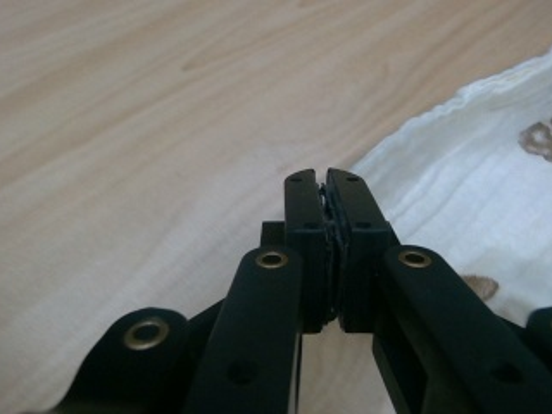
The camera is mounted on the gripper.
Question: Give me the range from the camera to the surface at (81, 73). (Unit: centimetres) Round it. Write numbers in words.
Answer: Nineteen centimetres.

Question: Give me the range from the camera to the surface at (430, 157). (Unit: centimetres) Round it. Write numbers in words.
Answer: Sixteen centimetres.

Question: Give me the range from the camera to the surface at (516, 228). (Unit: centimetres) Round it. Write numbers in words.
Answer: Fifteen centimetres.

